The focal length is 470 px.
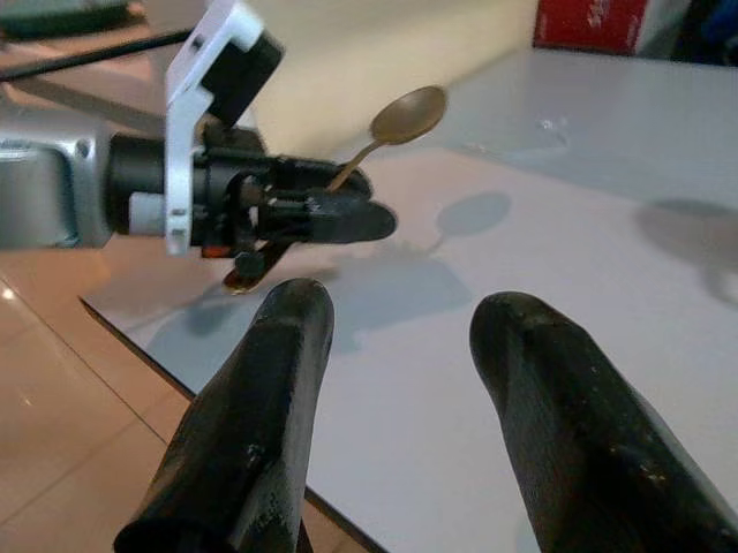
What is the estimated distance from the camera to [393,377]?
0.713 ft

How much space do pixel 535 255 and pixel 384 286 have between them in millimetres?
96

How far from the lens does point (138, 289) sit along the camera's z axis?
0.28 metres

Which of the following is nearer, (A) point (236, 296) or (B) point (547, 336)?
(B) point (547, 336)

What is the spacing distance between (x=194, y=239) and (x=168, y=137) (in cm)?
4.9

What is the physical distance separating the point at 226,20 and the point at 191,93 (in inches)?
1.39

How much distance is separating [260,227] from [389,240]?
10.5 centimetres

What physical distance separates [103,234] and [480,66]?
54.9 centimetres

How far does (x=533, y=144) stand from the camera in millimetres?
415

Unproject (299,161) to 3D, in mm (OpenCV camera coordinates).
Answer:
(-37, -59, 249)

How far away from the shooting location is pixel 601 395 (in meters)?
0.06

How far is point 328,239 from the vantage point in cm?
24.1

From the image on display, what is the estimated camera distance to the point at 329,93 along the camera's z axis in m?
0.42

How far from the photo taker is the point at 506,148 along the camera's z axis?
411 millimetres

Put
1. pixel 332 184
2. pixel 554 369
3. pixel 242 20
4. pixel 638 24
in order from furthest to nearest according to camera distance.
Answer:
pixel 638 24 > pixel 332 184 > pixel 242 20 > pixel 554 369

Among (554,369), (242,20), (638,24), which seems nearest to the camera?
(554,369)

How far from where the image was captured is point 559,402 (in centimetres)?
6.6

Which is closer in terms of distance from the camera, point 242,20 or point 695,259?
point 242,20

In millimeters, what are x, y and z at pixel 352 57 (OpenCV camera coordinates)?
(-16, -199, 429)

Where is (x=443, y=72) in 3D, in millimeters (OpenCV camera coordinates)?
(89, -242, 559)

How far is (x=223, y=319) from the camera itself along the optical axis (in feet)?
0.82

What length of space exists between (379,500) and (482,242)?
178mm

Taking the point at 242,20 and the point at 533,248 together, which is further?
the point at 533,248
